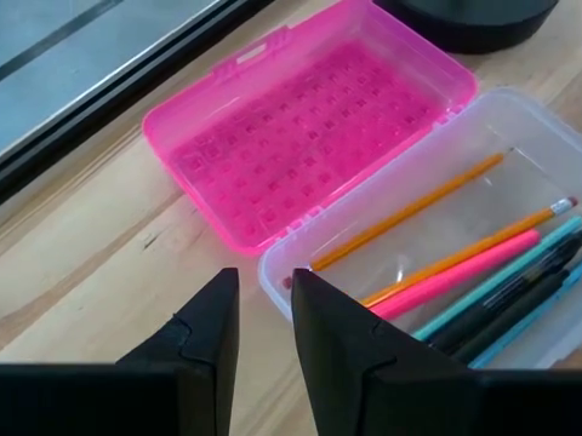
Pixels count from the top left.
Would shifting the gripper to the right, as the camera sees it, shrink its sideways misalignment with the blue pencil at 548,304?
Yes.
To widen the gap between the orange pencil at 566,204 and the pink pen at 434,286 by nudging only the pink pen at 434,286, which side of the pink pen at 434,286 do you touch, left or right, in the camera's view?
Right.
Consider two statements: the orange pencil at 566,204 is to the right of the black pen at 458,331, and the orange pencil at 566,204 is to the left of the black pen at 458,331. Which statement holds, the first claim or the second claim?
The first claim.
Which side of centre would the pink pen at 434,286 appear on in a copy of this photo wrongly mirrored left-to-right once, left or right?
Left.
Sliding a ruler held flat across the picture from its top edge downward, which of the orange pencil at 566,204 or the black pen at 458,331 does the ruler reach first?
The orange pencil.
